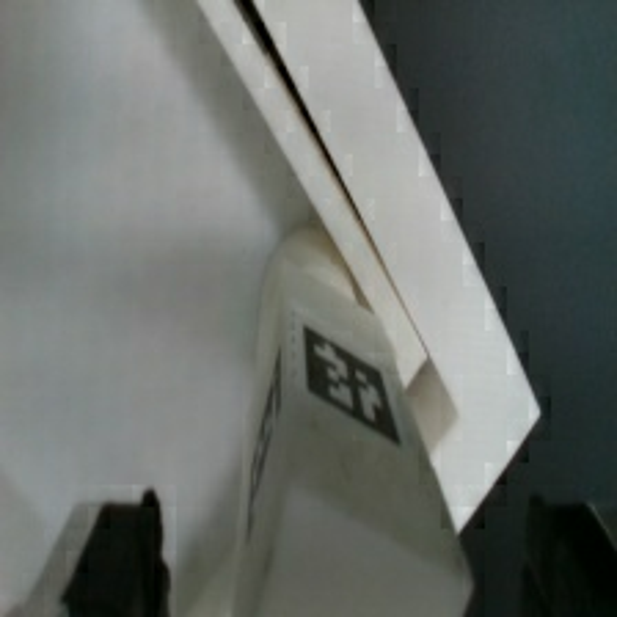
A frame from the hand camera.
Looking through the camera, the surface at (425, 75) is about 6 in away.
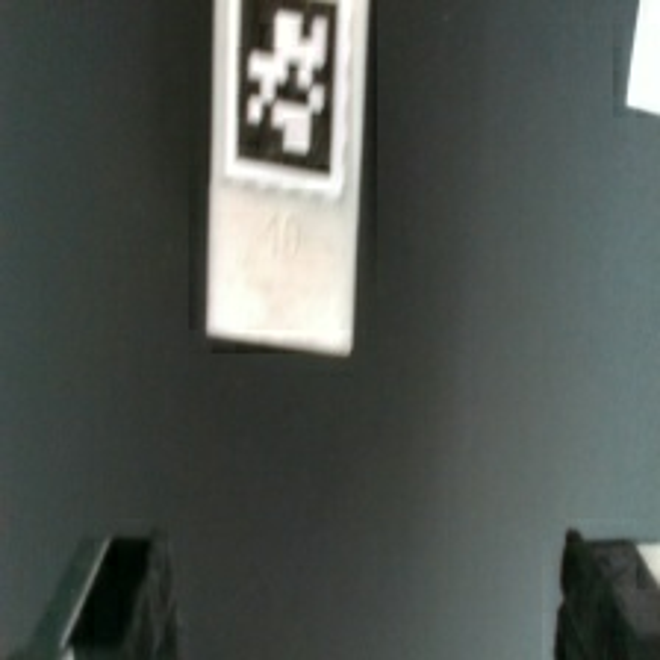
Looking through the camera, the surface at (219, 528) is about 5 in away.
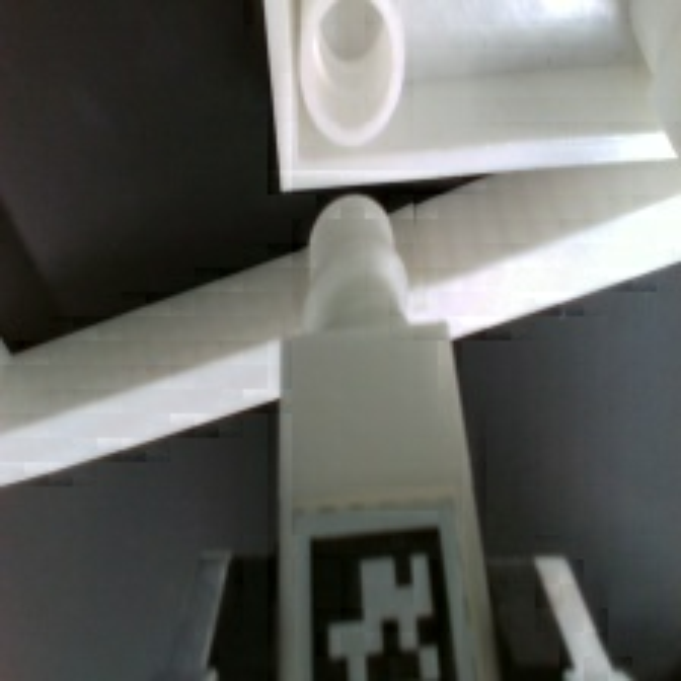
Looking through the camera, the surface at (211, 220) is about 8 in away.
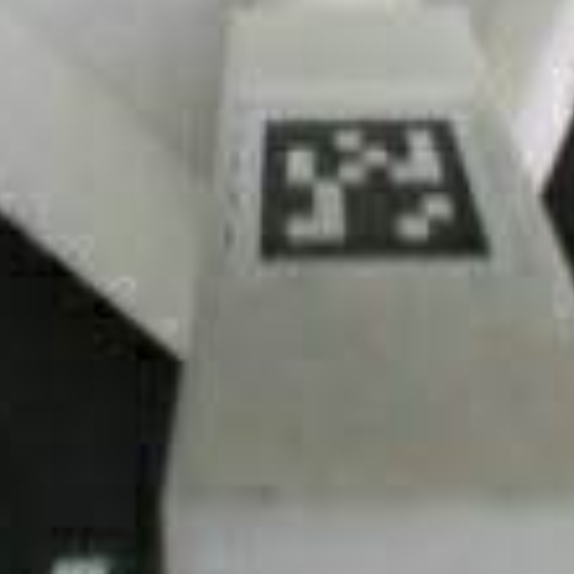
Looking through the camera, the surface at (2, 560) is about 7 in away.
